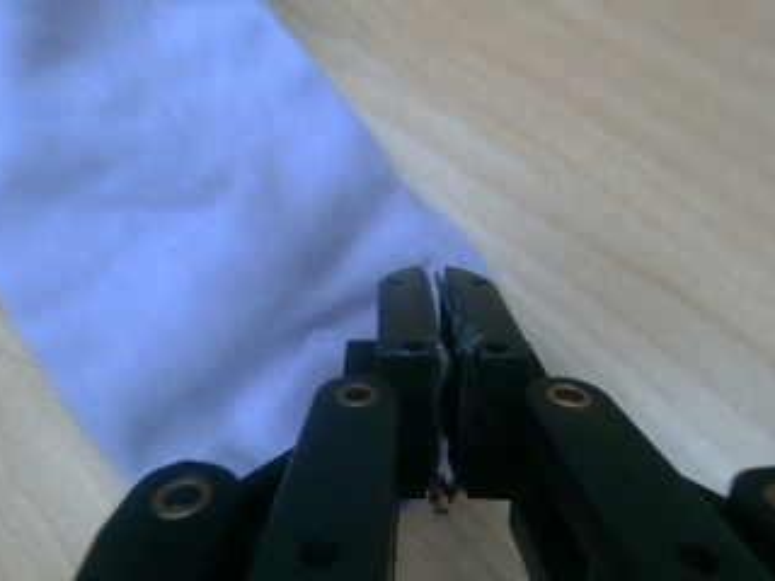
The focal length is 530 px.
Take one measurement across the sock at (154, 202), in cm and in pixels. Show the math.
Physical size ≈ 9.9 cm
Edges: (12, 323), (313, 68)
Apparent size = √((313 - 12)² + (323 - 68)²) = 394 px
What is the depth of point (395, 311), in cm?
8.5
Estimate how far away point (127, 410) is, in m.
0.109
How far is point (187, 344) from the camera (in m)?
0.101
